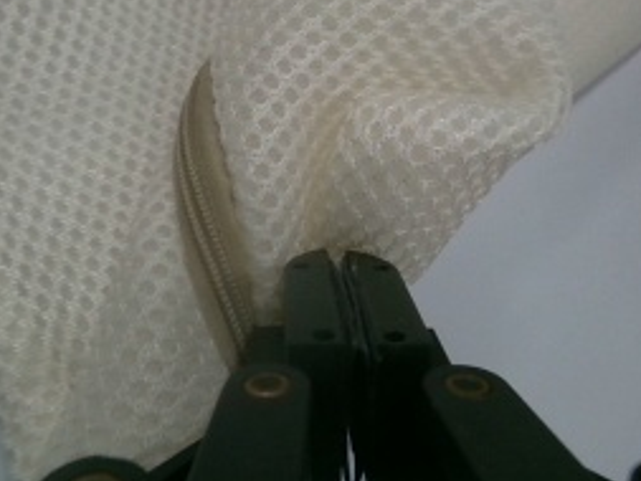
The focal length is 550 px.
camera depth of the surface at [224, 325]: 10 centimeters
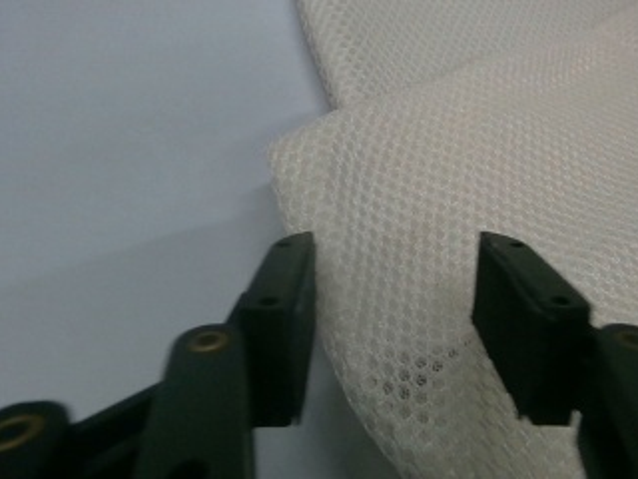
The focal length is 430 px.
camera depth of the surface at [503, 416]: 9 centimeters
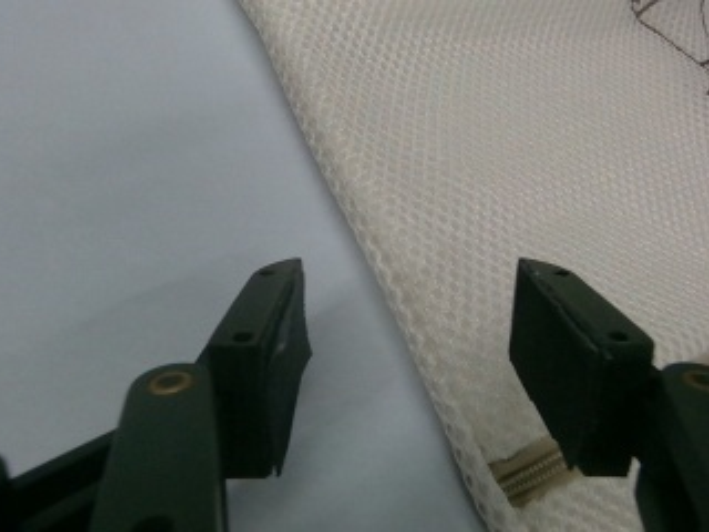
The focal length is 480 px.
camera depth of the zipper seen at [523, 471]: 12 centimeters
